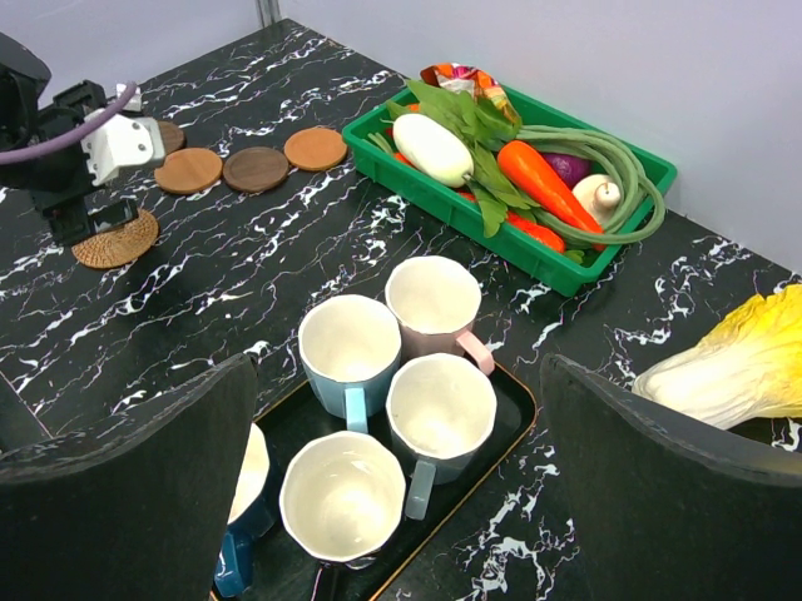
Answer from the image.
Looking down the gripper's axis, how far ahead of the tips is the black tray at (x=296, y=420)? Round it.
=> 14cm.
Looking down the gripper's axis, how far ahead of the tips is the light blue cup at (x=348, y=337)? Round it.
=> 17cm.
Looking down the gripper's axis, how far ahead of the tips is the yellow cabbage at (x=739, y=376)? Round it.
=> 15cm.
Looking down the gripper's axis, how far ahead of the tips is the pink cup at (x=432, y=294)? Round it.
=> 21cm.
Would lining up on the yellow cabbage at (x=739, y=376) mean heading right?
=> Yes
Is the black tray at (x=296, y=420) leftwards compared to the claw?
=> Yes
